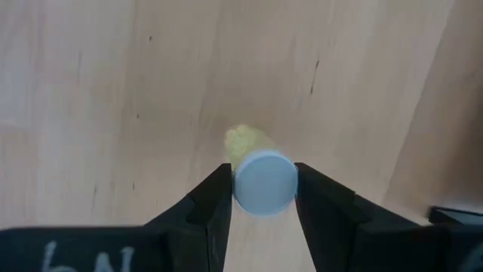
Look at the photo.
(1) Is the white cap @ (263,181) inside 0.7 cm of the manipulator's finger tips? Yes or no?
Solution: No
